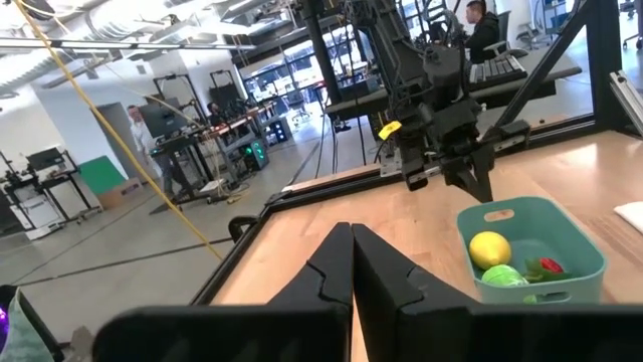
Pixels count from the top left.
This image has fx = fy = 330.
How far does point 515,291 lie from the point of view of this shot? No need to be exact.
Roughly 0.3 metres
Estimate depth: point 136,188. No need to be exact.
Roughly 5.8 metres
What's the camera's distance to point 514,99? No need to be exact.
Roughly 0.6 metres
At what distance from the camera does point 57,119 appear? No need to be exact.
Roughly 5.1 metres
